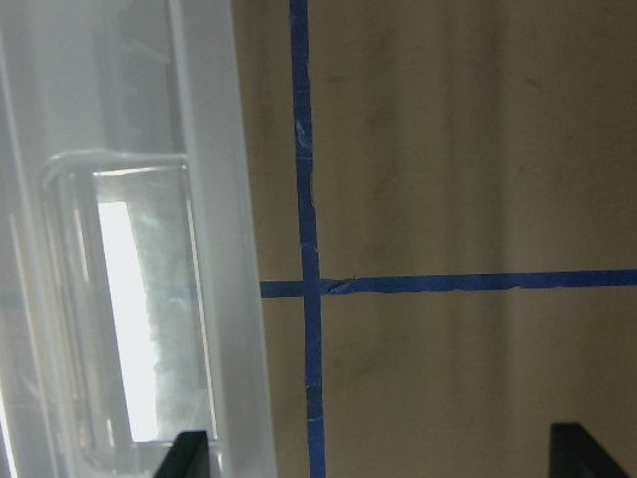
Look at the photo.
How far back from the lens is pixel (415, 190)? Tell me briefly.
323 mm, roughly.
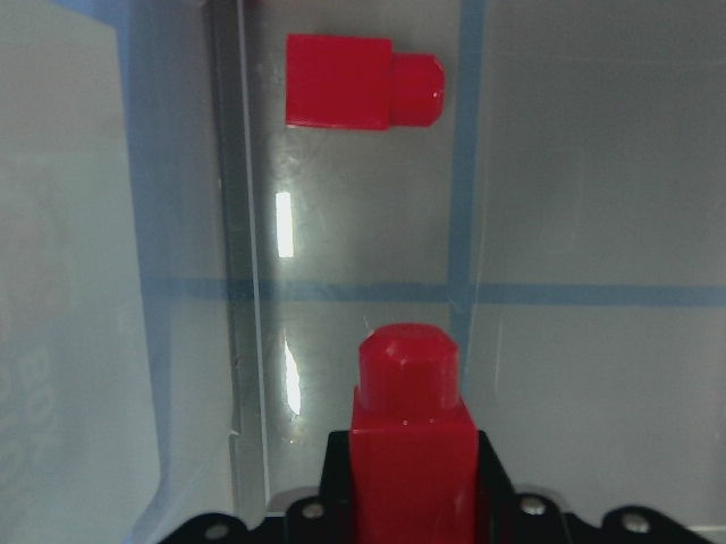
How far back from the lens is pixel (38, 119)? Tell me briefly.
121 mm, roughly.
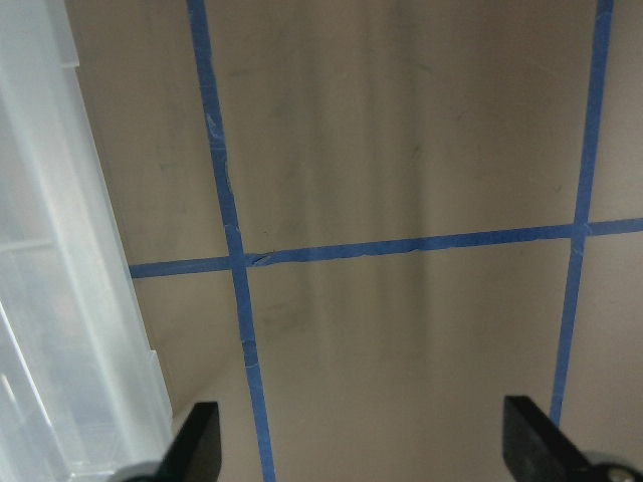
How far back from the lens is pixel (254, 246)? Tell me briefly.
314 mm, roughly.
